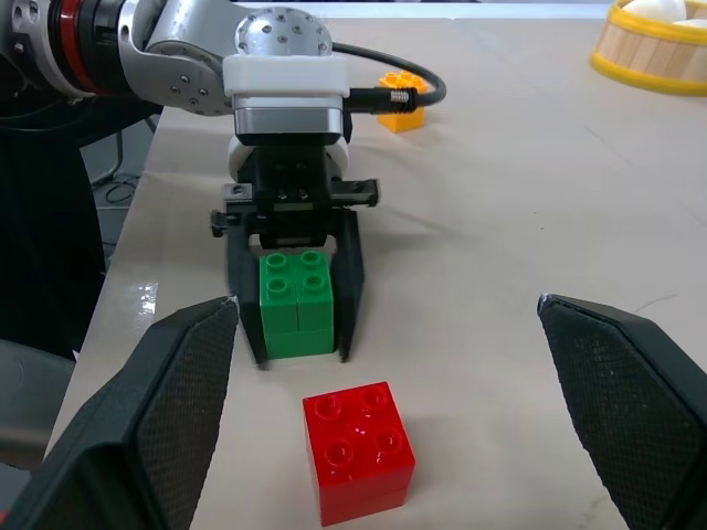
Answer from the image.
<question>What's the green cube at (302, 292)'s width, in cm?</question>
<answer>Approximately 3.1 cm</answer>
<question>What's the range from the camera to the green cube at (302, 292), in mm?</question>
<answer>Approximately 182 mm</answer>
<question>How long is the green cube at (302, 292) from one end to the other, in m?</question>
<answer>Approximately 0.049 m</answer>
